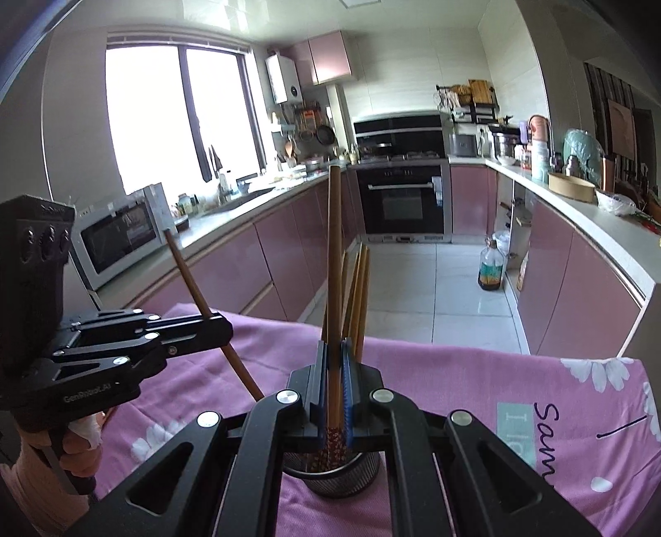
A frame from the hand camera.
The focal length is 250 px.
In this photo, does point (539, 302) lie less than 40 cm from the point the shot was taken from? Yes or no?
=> No
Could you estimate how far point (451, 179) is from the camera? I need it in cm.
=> Approx. 183.2 cm
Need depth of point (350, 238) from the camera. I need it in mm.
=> Approx. 2318 mm
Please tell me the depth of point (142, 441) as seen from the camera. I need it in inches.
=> Approx. 9.2 in
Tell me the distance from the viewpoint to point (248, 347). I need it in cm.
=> Approx. 38.2 cm
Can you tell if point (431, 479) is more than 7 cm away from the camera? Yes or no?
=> No
